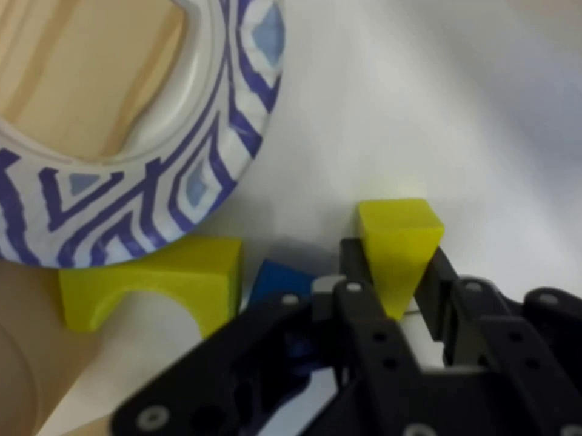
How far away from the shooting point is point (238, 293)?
0.564 feet

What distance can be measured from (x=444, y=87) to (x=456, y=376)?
104mm

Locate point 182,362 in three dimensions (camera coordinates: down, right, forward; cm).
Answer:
(3.1, -2.3, 9.7)

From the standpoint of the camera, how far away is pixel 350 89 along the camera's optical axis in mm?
159

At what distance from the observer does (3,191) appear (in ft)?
0.502

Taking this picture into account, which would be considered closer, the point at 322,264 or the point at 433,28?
the point at 433,28

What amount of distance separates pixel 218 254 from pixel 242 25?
0.257ft

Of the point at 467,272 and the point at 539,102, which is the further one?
the point at 467,272

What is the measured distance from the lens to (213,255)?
0.523 ft

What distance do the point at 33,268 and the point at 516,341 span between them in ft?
0.494

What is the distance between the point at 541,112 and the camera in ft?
0.517

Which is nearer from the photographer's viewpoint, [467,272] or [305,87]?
[305,87]

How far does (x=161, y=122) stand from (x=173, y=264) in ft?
0.164

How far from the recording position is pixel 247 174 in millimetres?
171

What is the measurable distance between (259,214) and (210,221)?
0.020 m

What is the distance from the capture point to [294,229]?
17.9 centimetres

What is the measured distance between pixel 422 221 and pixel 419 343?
7.0 centimetres

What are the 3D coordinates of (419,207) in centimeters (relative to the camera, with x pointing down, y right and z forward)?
(-0.4, 4.7, 16.2)

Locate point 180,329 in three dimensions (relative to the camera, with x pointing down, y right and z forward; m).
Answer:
(0.049, -0.048, 0.197)

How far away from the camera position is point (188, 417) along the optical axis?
0.082 meters

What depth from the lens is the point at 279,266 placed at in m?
0.171
